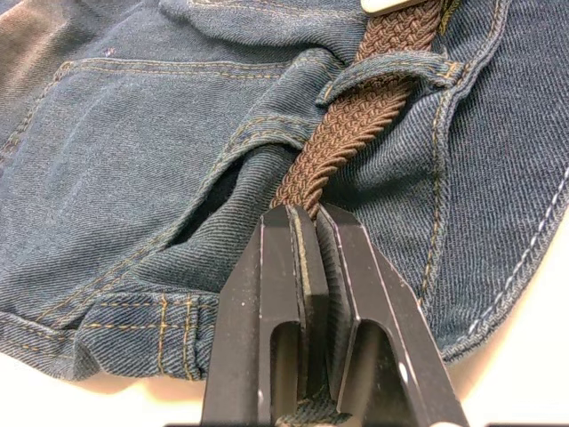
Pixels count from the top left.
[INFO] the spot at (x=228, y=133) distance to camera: 15 centimetres.
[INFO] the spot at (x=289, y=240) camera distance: 7 centimetres.
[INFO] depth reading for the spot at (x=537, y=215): 9 centimetres.
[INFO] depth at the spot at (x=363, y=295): 6 centimetres.
